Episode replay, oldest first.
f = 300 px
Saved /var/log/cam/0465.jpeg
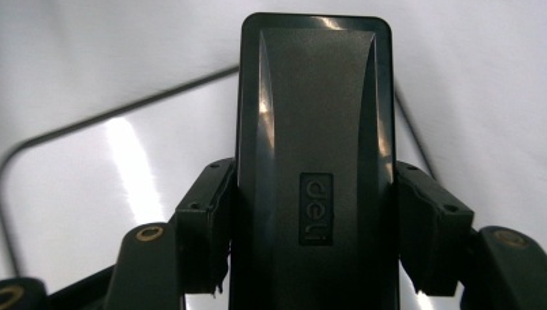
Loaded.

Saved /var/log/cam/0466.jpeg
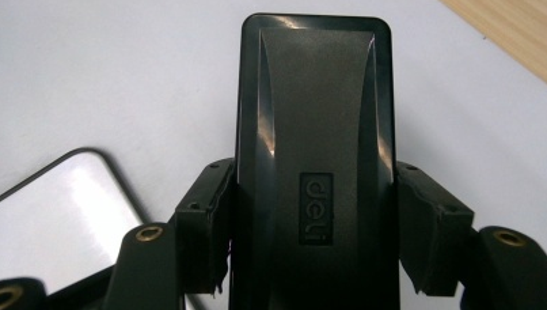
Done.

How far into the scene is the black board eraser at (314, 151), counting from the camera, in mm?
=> 78
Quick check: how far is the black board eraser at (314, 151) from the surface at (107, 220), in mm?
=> 145
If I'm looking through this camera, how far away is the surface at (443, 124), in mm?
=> 180
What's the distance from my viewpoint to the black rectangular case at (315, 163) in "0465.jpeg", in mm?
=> 77
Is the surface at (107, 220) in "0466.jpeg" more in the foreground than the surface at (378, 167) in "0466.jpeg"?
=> No.
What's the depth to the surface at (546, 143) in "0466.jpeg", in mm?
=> 172
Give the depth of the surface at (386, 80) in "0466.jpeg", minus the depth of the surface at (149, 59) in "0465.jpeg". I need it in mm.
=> -45
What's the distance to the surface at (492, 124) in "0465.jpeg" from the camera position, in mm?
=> 127
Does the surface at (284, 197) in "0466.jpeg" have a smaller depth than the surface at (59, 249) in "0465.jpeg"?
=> Yes.
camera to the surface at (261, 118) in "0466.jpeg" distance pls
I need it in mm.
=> 80
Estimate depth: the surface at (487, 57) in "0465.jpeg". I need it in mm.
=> 132
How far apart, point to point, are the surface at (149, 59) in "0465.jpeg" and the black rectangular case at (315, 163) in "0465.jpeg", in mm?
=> 91
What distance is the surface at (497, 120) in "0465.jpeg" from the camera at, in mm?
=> 127
